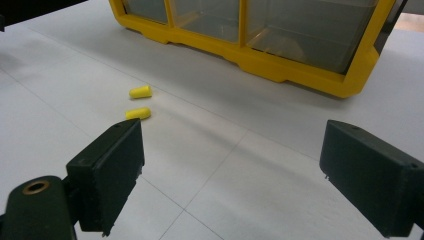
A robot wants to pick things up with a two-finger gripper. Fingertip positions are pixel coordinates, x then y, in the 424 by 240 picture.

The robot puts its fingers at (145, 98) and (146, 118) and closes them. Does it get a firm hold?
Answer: No

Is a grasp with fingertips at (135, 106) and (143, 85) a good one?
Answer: Yes

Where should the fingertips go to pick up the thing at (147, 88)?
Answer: [[134, 110], [149, 82]]

